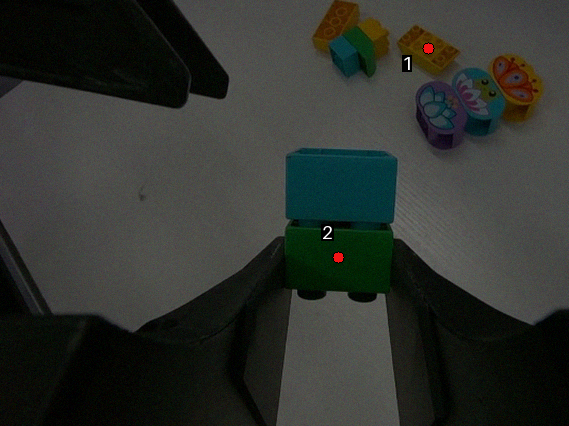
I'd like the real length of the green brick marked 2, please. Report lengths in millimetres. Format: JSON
{"answer_mm": 31}
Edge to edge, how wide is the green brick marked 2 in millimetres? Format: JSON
{"answer_mm": 19}
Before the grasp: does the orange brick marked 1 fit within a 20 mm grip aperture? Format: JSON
{"answer": false}
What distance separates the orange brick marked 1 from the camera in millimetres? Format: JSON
{"answer_mm": 445}
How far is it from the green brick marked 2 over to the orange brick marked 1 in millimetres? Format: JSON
{"answer_mm": 376}
